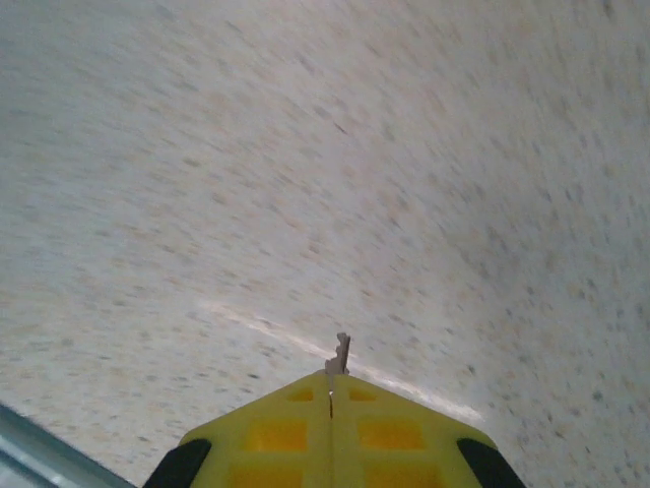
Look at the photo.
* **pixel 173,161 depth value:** 7.9 in
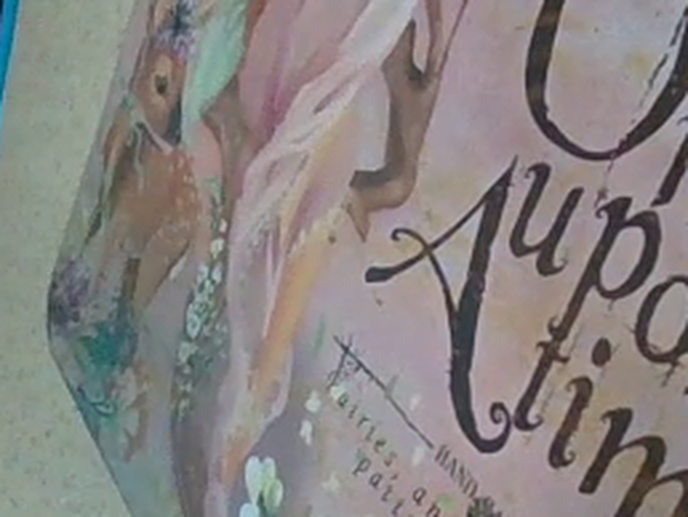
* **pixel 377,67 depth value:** 5.6 in
